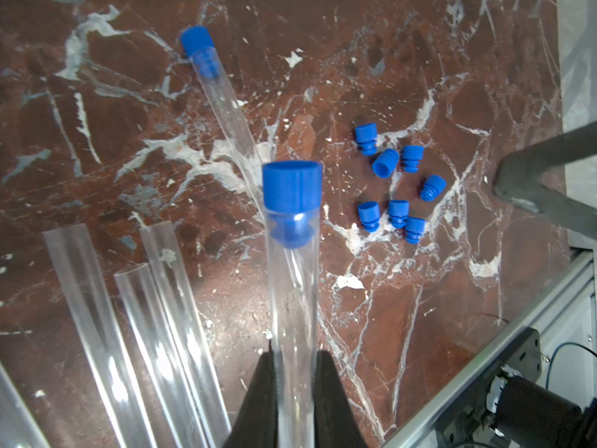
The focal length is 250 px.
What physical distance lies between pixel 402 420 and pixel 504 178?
0.239 m

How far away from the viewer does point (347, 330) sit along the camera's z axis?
0.204 meters

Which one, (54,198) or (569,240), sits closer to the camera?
(54,198)

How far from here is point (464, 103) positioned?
254 millimetres

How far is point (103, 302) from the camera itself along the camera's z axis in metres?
0.130

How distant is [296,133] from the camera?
0.174 meters

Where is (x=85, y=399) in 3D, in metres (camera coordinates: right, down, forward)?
(-0.110, 0.085, 0.129)

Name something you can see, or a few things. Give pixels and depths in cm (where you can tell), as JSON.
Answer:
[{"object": "capped tube", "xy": [228, 112], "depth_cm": 15.2}, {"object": "stopper", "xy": [291, 187]}]

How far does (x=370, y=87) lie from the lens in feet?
0.656

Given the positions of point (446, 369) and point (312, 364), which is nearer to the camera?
point (312, 364)

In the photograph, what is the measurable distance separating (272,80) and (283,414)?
0.167 meters

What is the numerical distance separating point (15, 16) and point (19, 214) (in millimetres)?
82

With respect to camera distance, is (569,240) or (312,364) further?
(569,240)

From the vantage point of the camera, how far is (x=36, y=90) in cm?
11.4

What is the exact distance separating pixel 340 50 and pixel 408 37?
0.075m

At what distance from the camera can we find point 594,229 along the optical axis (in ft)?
0.329

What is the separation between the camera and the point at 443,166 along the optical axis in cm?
24.5

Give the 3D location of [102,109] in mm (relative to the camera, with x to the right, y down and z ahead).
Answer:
(-98, -54, 125)
